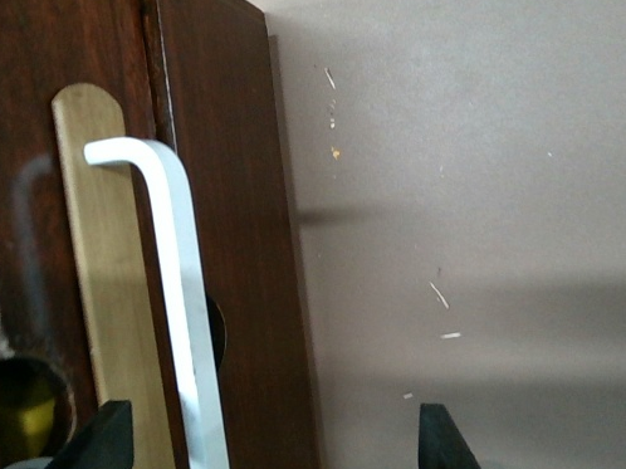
Lateral shift needed to align the end effector with the white handle in m? Answer in a sentence.
Answer: My estimate is 0.038 meters to the left.
Does the robot need to move its hand up or down, as its camera sees things, to point at the white handle? Tell me briefly.
Answer: Up.
What's the z-distance of the white handle from the camera in m? Tell me briefly.
Answer: About 0.154 meters.
